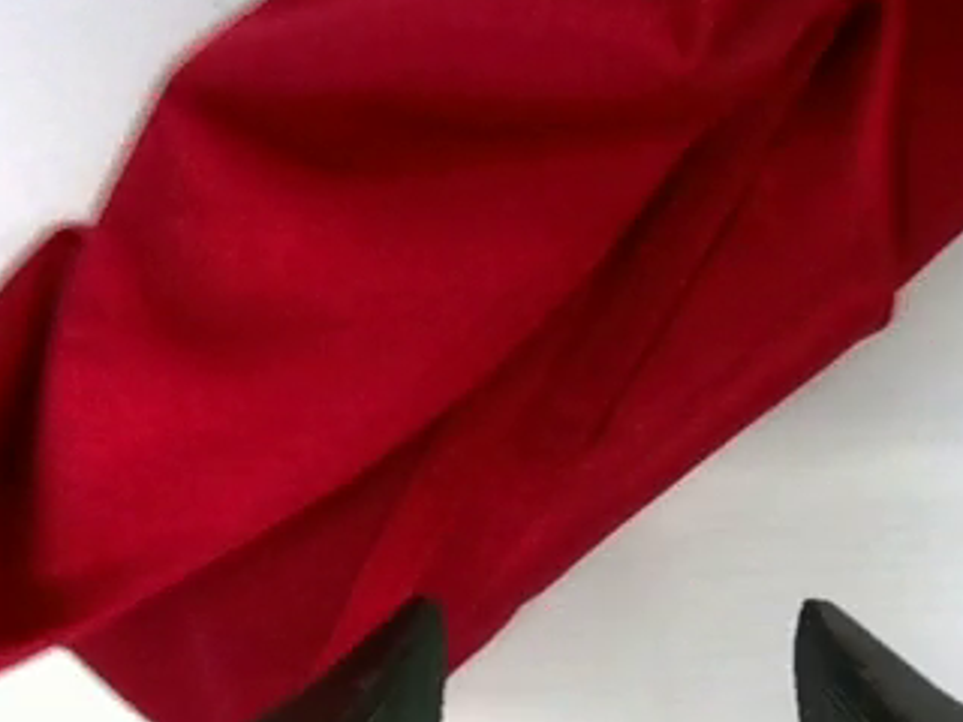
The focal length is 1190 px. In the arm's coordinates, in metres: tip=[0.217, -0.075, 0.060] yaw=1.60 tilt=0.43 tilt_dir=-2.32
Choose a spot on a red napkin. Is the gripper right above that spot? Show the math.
Red napkin: pixel (811, 64)
Where the gripper would land: (708, 459)
Offset right in the picture: about 0.011 m
Offset up in the picture: about 0.060 m
Picture right, in the arm's axes = (cos(yaw), sin(yaw)) = (cos(1.60), sin(1.60)) = (-0.029, 1.000)
Picture up, in the arm's axes = (-sin(yaw), cos(yaw)) = (-1.000, -0.029)
Move = offset right * picture right + offset up * picture up = 0.011 * (-0.029, 1.000) + 0.060 * (-1.000, -0.029) = (-0.060, 0.009) m
Goal = tip + move = (0.217, -0.075) + (-0.060, 0.009) = (0.157, -0.066) m
Length of the move = sqrt((-0.060)^2 + 0.009^2) = 0.061 m
Lined up (within 0.02 m)? 0.061 >= 0.02, so no
